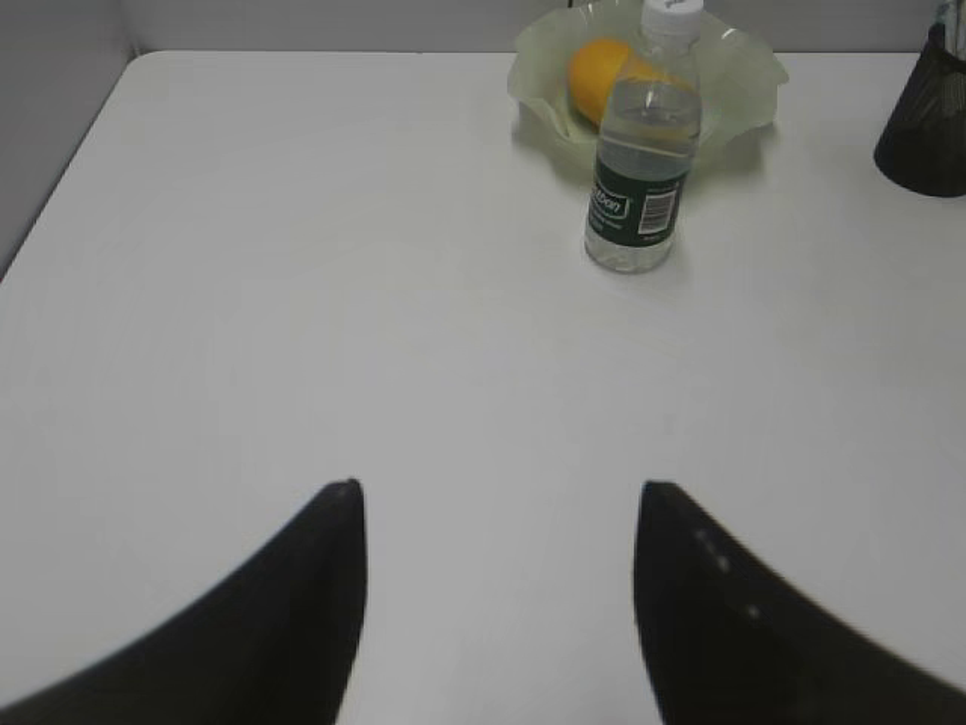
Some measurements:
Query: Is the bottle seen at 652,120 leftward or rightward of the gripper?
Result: right
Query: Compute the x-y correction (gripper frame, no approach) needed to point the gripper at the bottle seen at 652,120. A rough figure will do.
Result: right: 0.09m and up: 0.04m
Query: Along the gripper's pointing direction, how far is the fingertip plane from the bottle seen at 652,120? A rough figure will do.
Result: 0.33m
